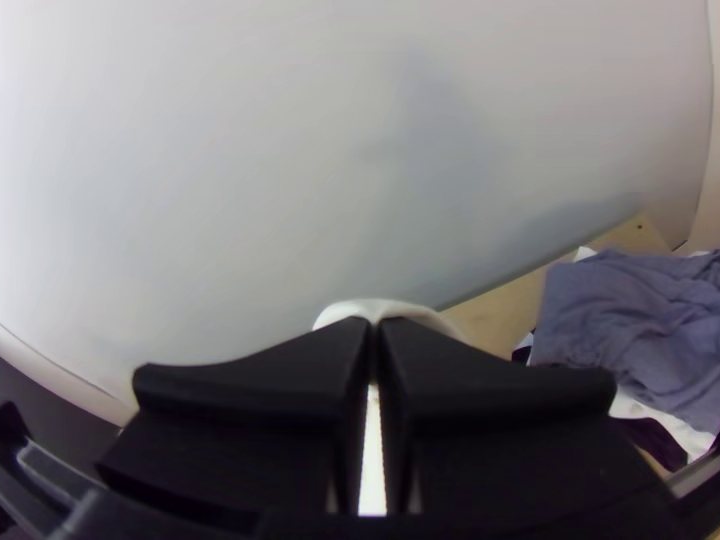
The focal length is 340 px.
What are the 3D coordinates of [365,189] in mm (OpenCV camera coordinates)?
(7, -101, 423)

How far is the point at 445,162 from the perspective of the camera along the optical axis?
0.402 metres

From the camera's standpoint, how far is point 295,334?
646mm

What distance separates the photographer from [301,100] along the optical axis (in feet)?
1.078

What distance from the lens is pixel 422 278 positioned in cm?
55.6

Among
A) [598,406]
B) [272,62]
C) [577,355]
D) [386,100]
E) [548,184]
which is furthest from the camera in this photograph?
[548,184]

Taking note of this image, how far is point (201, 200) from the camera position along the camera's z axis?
411 millimetres

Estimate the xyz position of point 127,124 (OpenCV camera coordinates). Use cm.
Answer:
(-28.3, -16.3, 31.4)

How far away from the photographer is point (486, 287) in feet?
1.936

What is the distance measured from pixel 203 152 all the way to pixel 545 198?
1.565ft

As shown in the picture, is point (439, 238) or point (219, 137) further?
point (439, 238)

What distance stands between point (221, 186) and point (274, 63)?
0.561 ft

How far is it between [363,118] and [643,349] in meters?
0.362

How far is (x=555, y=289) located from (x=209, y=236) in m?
0.448

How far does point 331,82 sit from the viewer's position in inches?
12.49

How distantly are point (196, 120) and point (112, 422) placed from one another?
1.756 m

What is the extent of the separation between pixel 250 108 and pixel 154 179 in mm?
168

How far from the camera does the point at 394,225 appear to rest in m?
0.470

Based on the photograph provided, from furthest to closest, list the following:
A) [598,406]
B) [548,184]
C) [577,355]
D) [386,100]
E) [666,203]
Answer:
[666,203] > [548,184] > [386,100] > [577,355] > [598,406]

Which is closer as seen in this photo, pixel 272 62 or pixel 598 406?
pixel 598 406

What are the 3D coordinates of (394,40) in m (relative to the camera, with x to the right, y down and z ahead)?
(0.033, -0.228, 0.287)

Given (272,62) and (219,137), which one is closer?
(272,62)

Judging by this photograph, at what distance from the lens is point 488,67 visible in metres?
0.311
